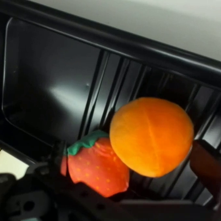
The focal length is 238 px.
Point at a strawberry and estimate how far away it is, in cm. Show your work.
Pixel: (98, 166)
Endpoints: (77, 141), (110, 196)
Size in the image = sqrt((110 - 77)**2 + (196 - 141)**2) = 64 px
True size ~ 4.9 cm
Depth = focal length * true size / size in the image = 238 * 4.9 / 64 = 18.2 cm
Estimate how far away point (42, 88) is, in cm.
23.4
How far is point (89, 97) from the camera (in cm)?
21.1
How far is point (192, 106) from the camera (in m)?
0.173
